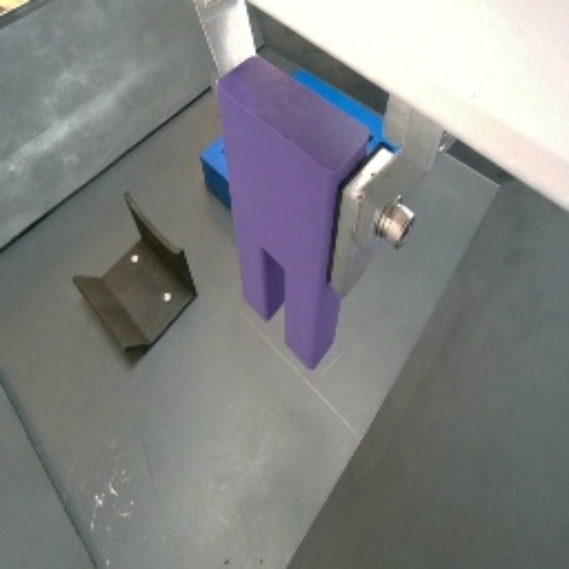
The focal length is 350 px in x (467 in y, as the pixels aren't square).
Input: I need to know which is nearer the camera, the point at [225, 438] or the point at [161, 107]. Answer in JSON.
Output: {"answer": "point at [225, 438]"}
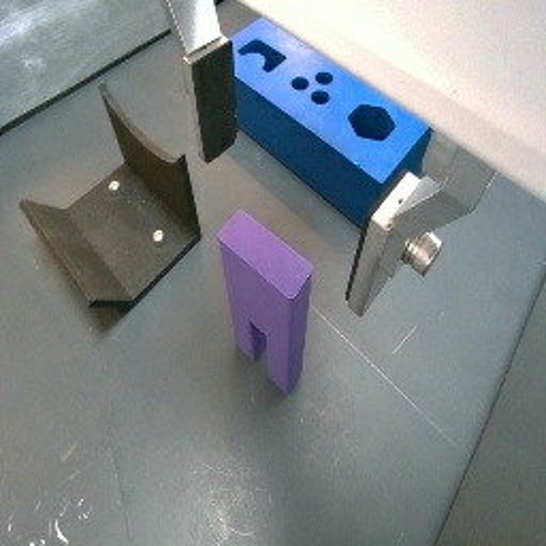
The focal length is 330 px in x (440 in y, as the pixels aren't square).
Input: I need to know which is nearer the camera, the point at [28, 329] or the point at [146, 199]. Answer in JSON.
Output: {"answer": "point at [28, 329]"}
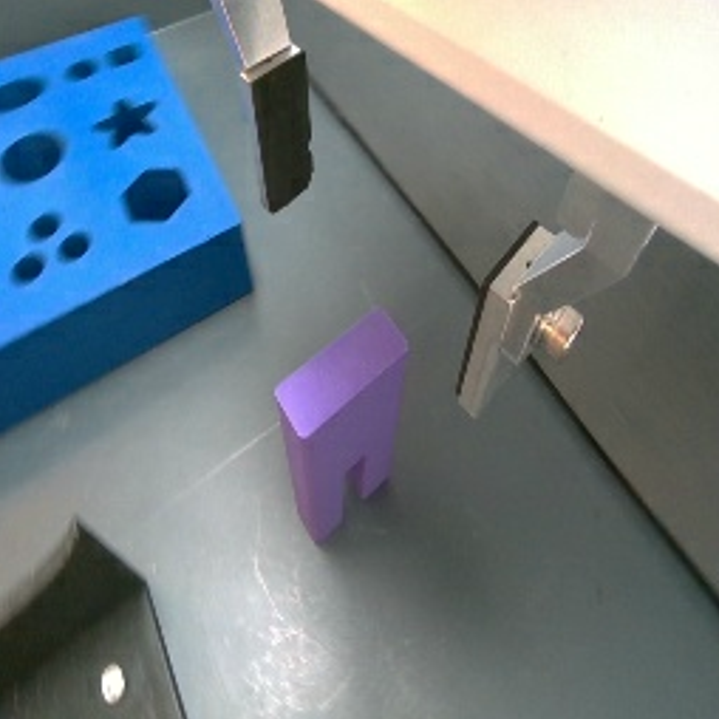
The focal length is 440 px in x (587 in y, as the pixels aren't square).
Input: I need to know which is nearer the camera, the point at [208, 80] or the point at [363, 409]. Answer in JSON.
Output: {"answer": "point at [363, 409]"}
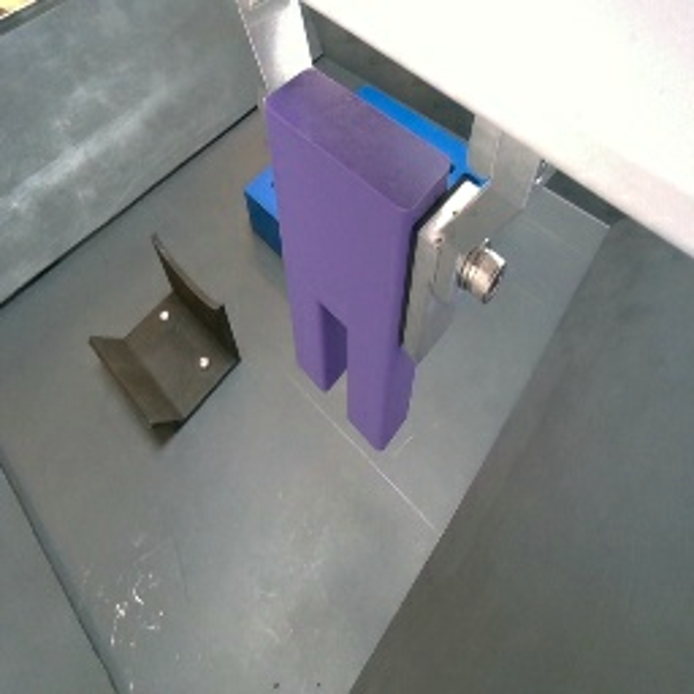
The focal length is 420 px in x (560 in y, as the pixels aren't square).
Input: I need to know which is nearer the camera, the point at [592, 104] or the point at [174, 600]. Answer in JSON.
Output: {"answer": "point at [592, 104]"}
